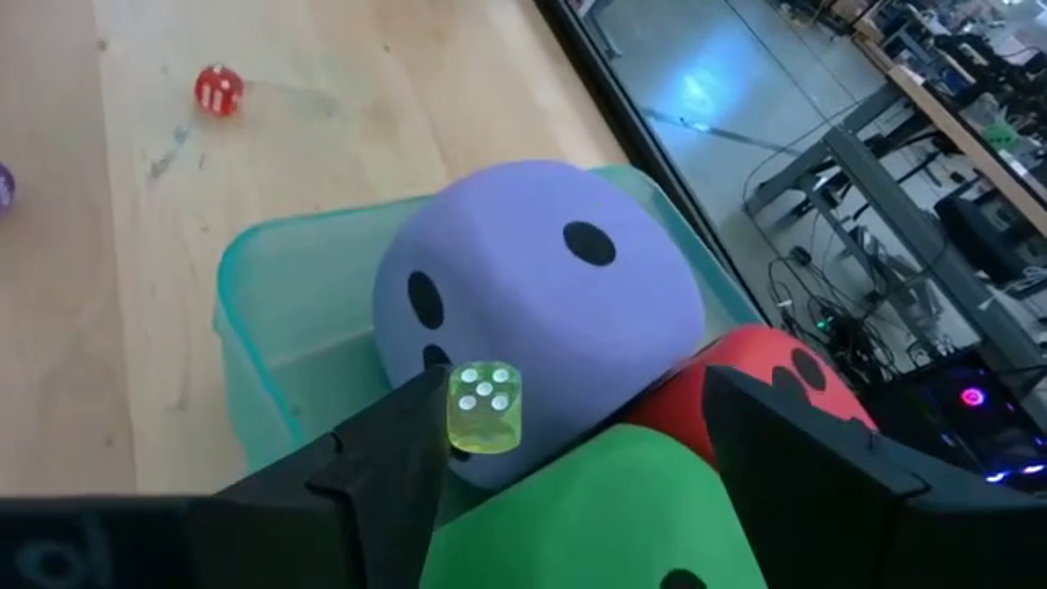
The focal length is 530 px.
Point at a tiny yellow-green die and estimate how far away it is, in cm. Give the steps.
Position in the image: (485, 406)
Edges: (484, 362), (484, 454)
Apparent span = 454 - 362 = 92 px
Actual span ≈ 1.8 cm
Distance from the camera = focal length · actual span / apparent span = 530 · 1.8 / 92 = 10.4 cm
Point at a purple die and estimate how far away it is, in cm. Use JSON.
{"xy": [524, 295], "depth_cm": 13.3}
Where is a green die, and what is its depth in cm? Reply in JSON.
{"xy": [571, 516], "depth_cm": 11.5}
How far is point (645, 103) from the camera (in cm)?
242.9
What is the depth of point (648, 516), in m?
0.12
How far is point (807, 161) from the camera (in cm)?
226.9
